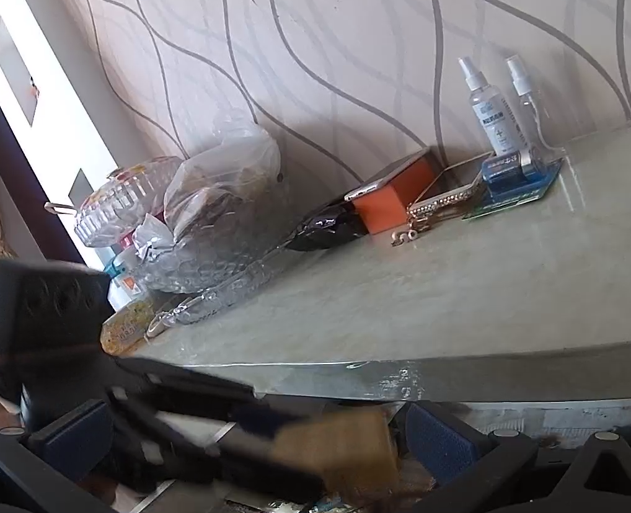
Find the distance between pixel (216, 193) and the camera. The camera is 60.8 cm from pixel (216, 193).
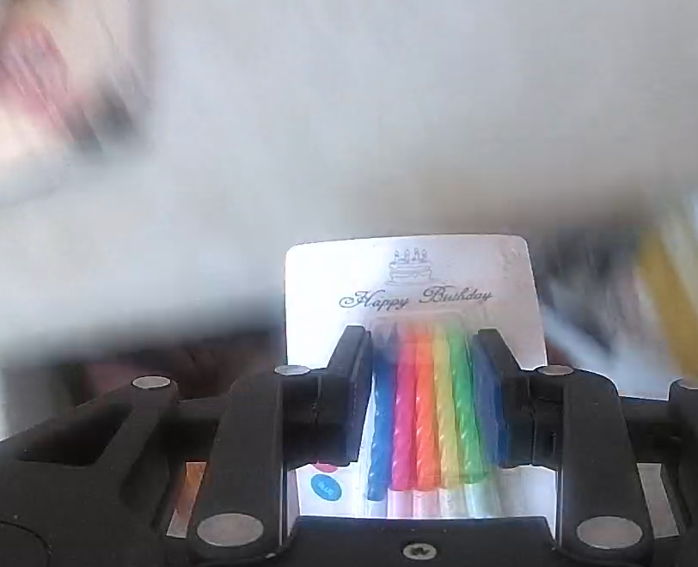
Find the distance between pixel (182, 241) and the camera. The camera is 20.4 cm from pixel (182, 241).
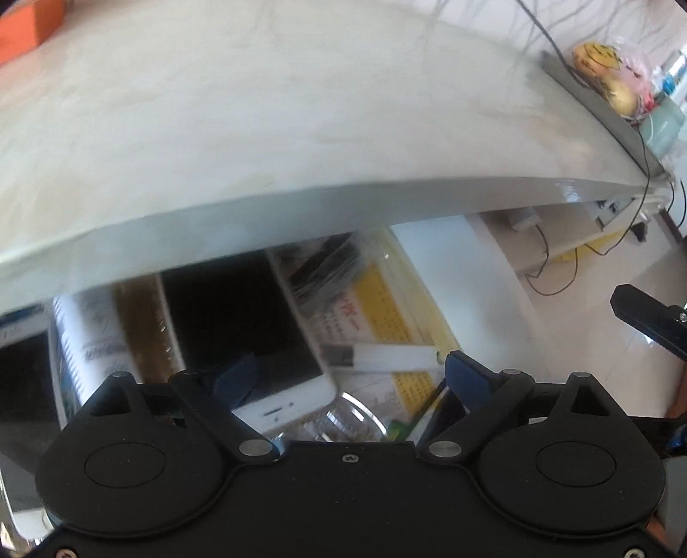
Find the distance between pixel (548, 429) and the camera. The camera is 6.1 cm from pixel (548, 429).
